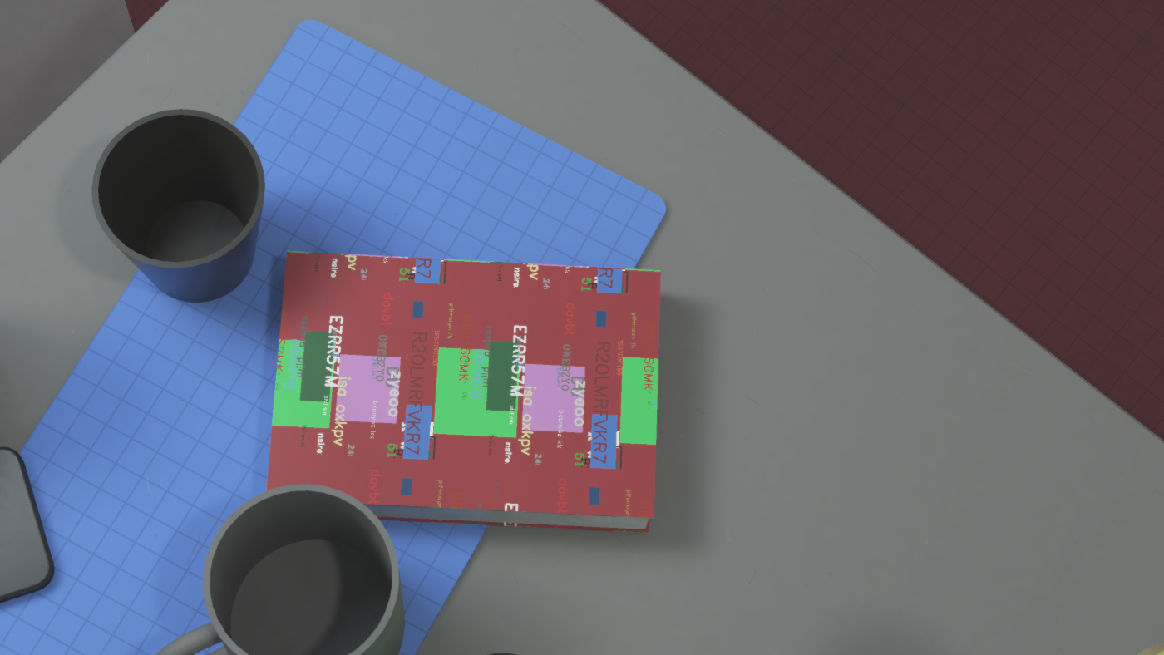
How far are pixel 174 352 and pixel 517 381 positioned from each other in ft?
0.57

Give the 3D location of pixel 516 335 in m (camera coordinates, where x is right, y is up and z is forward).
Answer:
(-0.032, -0.004, 1.091)

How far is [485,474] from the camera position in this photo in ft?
3.50

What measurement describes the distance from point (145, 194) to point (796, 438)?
0.35 metres

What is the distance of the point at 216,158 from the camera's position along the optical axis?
1094 millimetres

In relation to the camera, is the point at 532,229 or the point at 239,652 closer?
the point at 239,652

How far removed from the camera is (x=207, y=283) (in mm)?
1083

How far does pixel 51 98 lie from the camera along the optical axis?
188.8cm

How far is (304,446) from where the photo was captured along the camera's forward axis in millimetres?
1068

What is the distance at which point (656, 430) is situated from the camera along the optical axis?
1.08 m

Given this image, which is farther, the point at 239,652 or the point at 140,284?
the point at 140,284

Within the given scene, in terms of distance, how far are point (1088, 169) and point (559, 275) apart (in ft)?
3.96

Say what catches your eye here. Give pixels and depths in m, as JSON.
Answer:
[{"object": "cup", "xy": [182, 201], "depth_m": 1.132}]

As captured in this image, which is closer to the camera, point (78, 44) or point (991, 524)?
point (991, 524)

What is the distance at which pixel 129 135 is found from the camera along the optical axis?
1062 mm

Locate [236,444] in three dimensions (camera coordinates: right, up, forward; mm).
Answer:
(-170, -57, 1097)

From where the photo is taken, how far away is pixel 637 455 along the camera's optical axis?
1.07 m

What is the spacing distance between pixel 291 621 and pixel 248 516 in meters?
0.09
